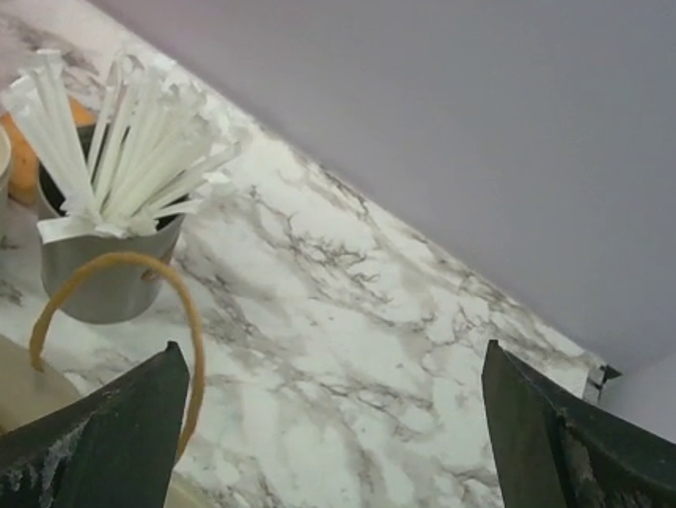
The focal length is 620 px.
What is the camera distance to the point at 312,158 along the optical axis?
29.40 inches

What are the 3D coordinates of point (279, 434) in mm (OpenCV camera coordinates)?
(-55, 170, 573)

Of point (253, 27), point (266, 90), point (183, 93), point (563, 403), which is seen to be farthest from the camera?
point (266, 90)

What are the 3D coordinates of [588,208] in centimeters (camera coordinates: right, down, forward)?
(25.6, -4.6, 62.4)

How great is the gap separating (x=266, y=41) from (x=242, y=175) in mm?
144

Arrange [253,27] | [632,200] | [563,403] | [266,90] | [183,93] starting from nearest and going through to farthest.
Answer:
[563,403], [183,93], [632,200], [253,27], [266,90]

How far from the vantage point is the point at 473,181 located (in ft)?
2.190

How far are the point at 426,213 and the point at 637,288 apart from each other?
250 mm

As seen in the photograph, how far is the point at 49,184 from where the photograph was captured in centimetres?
45.4

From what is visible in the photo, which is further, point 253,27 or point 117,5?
point 117,5

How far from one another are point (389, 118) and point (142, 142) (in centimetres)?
28.5

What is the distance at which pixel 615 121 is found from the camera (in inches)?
21.49

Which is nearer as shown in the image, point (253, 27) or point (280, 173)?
point (253, 27)

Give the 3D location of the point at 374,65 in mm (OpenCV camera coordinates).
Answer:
(37, -187, 622)

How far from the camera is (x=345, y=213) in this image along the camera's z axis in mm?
725

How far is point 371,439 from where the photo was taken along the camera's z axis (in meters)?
0.604

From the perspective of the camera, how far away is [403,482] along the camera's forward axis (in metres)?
0.595

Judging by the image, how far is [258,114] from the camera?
743 millimetres

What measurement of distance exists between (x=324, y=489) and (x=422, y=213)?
33.7 centimetres

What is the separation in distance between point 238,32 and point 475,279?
392 mm

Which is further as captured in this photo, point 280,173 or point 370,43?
point 280,173

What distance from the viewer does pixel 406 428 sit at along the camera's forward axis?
624mm

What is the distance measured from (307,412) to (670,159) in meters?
0.409
